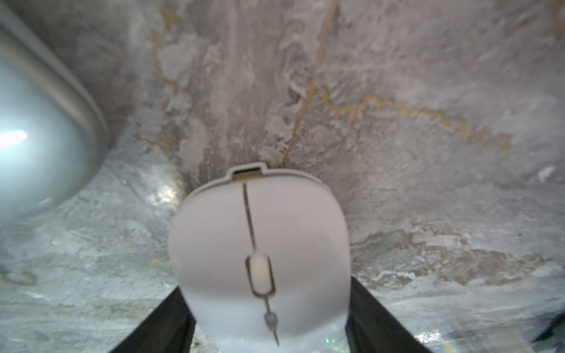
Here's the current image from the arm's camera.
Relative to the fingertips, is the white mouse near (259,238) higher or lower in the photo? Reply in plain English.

The white mouse near (259,238) is higher in the photo.

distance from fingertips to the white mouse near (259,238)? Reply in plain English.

Straight-line range from the fingertips to the white mouse near (259,238): 2 in.

